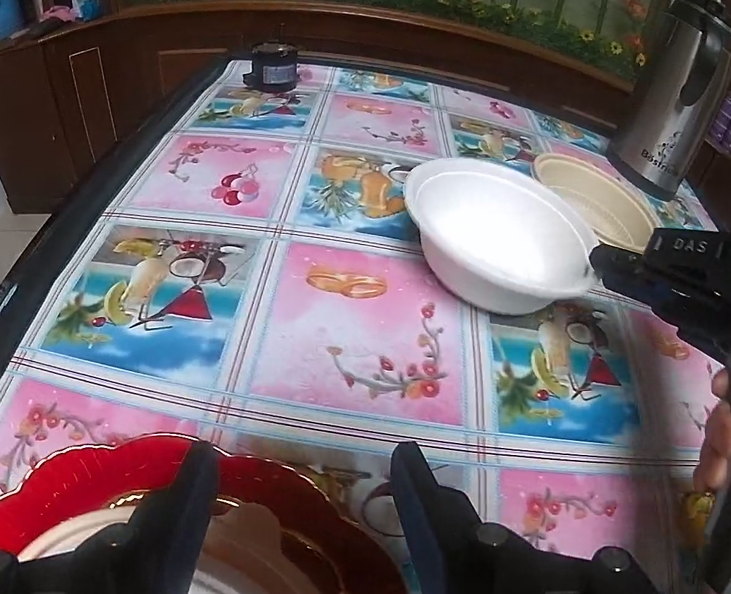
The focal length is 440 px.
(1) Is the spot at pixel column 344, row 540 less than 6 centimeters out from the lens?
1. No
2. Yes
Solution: 1
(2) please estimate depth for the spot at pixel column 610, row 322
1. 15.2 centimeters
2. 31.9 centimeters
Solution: 2
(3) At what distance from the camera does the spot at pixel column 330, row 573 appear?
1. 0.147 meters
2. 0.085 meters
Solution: 1
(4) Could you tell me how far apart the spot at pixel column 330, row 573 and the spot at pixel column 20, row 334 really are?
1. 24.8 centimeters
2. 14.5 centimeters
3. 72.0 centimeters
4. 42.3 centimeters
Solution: 1
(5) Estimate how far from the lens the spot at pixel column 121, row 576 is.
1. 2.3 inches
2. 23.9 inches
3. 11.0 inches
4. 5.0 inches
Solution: 1
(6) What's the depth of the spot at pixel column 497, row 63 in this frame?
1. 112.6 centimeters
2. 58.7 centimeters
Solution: 1
